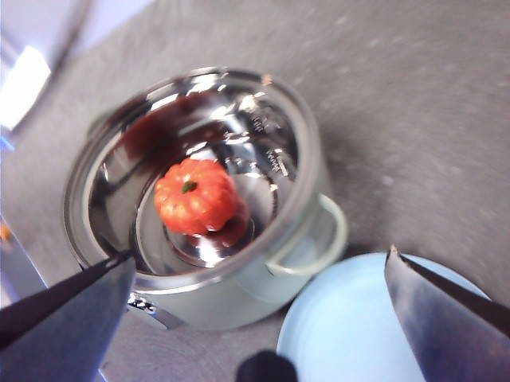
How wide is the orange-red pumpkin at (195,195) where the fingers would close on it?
7.6 centimetres.
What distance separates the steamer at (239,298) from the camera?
28.6 centimetres.
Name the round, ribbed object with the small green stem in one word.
Pumpkin
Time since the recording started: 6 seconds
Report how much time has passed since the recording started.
6 seconds have passed since the recording started.
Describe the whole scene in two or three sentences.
A pot with a shiny metal interior and pale side handles sits on a grey surface, with a small orange-red pumpkin inside it. A light blue round plate lies beside the pot. Dark gripper fingers reach in from the left and right edges of the view.
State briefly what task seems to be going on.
Moving a toy vegetable between containers
